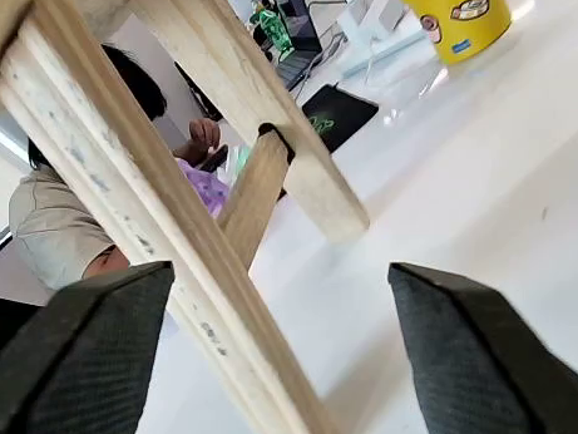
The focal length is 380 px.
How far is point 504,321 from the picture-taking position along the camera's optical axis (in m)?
0.064

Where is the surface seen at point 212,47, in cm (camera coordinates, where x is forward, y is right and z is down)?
(26.5, -5.2, -11.4)

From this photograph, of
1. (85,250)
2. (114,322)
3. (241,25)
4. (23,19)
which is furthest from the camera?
(85,250)

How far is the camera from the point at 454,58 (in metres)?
0.418

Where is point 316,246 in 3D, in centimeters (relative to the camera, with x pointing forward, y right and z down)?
(35.6, 2.6, 2.8)

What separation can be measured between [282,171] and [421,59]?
32.0 centimetres

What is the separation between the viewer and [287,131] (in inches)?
11.20

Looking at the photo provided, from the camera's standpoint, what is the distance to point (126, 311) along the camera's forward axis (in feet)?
0.243

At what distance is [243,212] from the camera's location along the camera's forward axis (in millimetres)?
225

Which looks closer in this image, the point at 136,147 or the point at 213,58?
the point at 136,147

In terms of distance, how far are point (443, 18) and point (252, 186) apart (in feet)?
0.955

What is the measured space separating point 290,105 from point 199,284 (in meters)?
0.163

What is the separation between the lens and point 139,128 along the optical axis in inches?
6.03

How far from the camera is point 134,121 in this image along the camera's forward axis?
0.501ft

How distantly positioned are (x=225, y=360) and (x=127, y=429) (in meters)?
0.107

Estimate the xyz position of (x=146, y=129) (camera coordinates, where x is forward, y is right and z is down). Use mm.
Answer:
(155, -58, -35)

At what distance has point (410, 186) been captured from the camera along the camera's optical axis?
321 millimetres

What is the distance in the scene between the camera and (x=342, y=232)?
0.327 meters

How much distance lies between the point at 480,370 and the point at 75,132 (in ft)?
0.522

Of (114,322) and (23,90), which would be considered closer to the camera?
(114,322)

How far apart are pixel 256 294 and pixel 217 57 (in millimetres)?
176

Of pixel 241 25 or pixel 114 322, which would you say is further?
pixel 241 25

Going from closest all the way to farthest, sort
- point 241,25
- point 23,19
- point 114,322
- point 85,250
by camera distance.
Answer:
point 114,322, point 23,19, point 241,25, point 85,250
